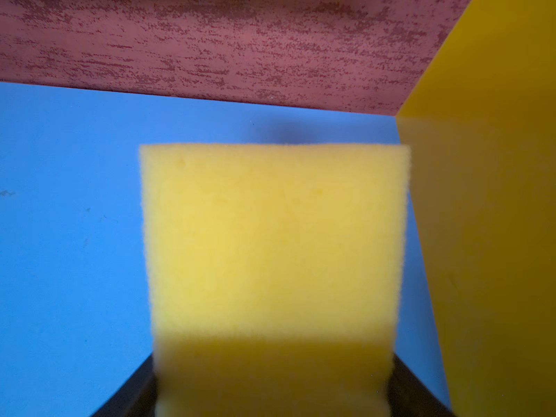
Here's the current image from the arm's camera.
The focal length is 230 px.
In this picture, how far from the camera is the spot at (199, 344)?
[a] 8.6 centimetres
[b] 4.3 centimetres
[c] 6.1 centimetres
c
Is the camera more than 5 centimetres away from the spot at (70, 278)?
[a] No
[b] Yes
b
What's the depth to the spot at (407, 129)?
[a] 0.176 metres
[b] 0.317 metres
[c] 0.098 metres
a
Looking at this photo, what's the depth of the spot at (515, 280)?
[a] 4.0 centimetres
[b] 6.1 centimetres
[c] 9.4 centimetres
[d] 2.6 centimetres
c
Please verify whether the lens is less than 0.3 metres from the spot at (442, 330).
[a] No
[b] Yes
b
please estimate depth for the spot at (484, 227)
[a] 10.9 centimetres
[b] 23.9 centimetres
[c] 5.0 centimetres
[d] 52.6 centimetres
a
